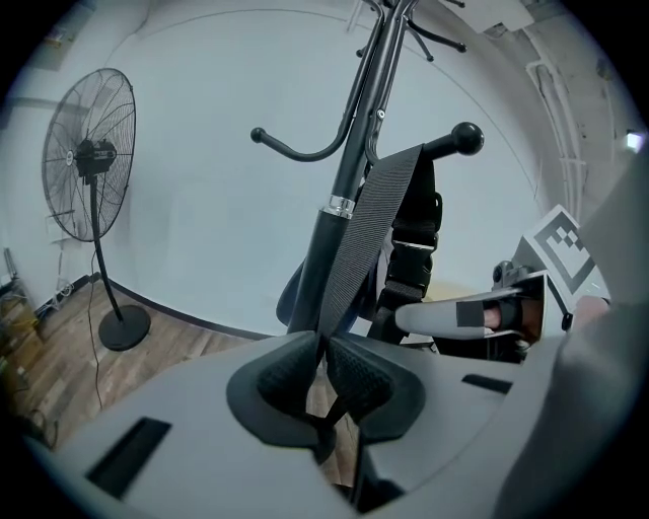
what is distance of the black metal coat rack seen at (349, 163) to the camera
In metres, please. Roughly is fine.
The black metal coat rack seen at (349, 163) has a depth from the camera of 0.16 metres.

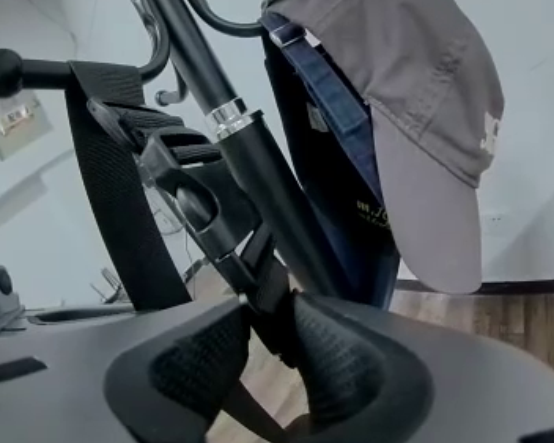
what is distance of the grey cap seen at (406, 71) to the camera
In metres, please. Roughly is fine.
The grey cap seen at (406, 71) has a depth from the camera of 0.12 metres.

